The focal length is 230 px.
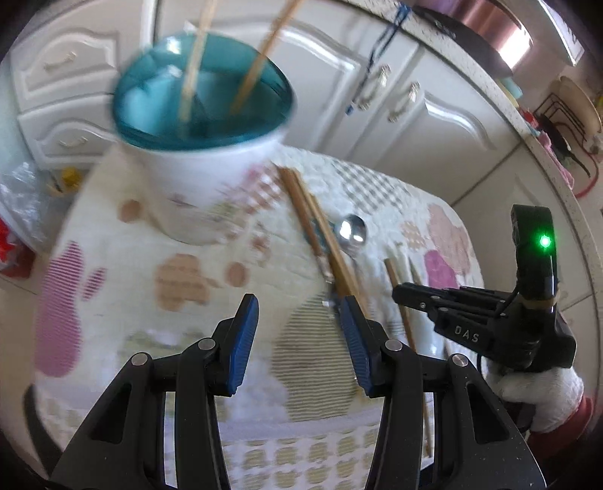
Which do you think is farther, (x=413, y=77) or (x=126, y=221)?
(x=413, y=77)

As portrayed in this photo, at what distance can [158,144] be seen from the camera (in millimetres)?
86

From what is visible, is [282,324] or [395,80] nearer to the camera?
[282,324]

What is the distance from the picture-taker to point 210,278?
0.595 ft

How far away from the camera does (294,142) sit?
1.545 feet

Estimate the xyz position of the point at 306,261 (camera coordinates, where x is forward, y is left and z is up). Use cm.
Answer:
(21.9, -0.8, -1.4)

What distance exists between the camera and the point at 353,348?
0.091 meters

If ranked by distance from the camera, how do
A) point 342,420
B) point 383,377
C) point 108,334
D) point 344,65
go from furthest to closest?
point 344,65 > point 342,420 > point 108,334 > point 383,377

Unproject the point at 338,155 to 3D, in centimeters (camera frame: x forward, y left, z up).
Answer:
(50.8, -9.5, 21.3)

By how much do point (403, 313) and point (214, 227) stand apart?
0.206 meters

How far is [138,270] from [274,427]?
0.551 feet

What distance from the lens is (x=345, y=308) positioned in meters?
0.112

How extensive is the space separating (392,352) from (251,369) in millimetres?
123

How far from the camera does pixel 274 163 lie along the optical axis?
26.5 cm

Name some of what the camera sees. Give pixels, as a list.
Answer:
- cooker (482, 34)

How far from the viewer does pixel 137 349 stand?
13.3cm

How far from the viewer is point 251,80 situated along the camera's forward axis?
0.462 ft

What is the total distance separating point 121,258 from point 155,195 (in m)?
0.085
